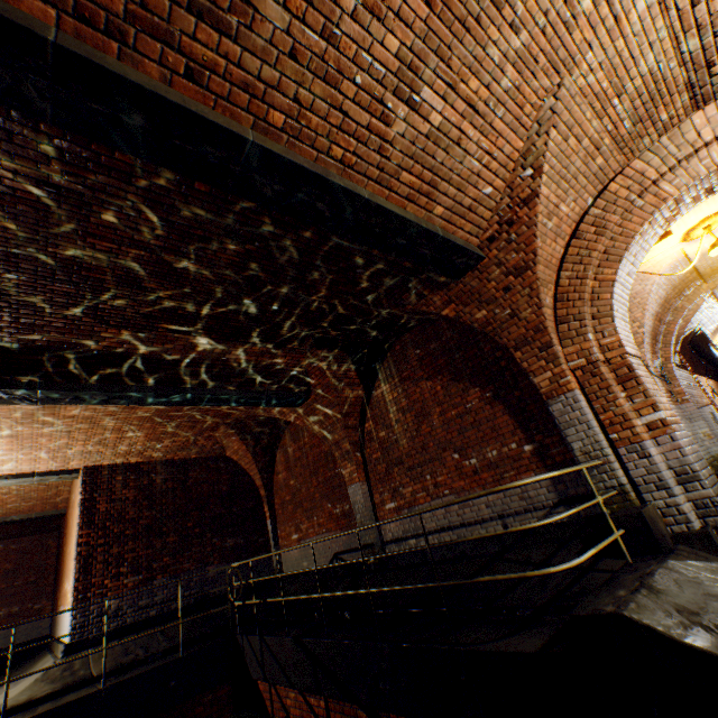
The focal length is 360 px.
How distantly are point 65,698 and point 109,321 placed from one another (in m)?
6.49

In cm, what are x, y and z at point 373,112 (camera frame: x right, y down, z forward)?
(13, -224, 327)

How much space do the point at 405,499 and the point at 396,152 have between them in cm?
624

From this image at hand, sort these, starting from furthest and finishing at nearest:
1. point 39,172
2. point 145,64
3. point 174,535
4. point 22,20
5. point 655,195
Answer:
point 174,535 > point 655,195 > point 39,172 > point 145,64 > point 22,20

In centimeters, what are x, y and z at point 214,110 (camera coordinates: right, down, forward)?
(-113, -195, 282)

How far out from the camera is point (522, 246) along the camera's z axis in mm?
4965

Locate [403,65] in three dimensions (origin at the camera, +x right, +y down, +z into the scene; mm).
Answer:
(379, -2509, 3070)

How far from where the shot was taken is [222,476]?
11.2 metres

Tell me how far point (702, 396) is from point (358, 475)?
1267 centimetres

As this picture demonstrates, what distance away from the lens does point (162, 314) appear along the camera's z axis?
5281mm

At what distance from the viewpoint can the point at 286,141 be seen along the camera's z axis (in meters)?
3.18

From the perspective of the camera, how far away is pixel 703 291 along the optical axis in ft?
29.3

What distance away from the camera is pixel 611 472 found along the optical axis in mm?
4551

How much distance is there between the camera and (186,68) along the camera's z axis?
258cm

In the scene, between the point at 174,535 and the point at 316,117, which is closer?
the point at 316,117

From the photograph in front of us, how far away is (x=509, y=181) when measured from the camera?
14.6 ft

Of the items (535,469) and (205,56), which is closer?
(205,56)

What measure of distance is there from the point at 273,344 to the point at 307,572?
21.7 feet

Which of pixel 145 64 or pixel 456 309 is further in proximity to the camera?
pixel 456 309

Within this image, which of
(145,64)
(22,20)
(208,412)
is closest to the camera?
(22,20)

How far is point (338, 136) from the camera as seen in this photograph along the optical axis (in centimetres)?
331

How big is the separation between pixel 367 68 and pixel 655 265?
7500mm

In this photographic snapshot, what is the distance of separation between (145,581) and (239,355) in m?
6.73
